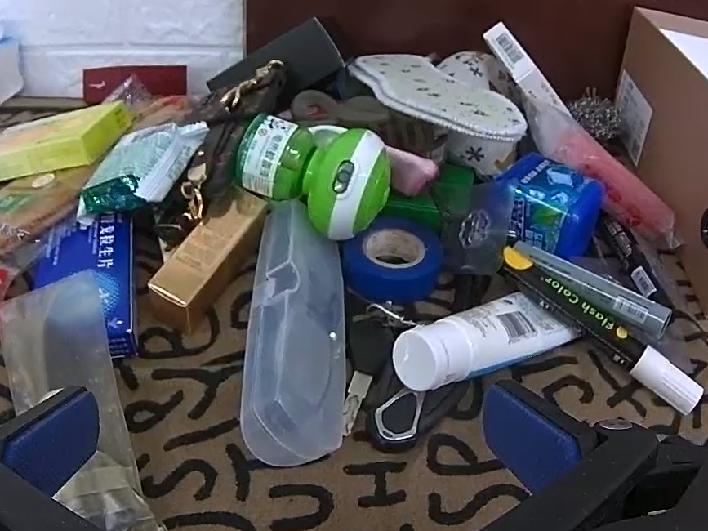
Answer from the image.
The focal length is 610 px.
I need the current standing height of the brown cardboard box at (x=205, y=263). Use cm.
Roughly 3.6 centimetres.
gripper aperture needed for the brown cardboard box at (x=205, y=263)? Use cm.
Roughly 3.3 centimetres.
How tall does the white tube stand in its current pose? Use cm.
Roughly 4.3 centimetres.
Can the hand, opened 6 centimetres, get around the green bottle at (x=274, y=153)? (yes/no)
Yes.
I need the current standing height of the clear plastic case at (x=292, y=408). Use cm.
Roughly 4.1 centimetres.
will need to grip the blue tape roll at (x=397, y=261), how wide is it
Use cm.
Roughly 5.6 centimetres.
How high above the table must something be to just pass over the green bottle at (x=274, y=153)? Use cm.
Roughly 7.8 centimetres.
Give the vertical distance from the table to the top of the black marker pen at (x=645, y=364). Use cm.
Roughly 3.0 centimetres.
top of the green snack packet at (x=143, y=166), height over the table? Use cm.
Roughly 6.7 centimetres.
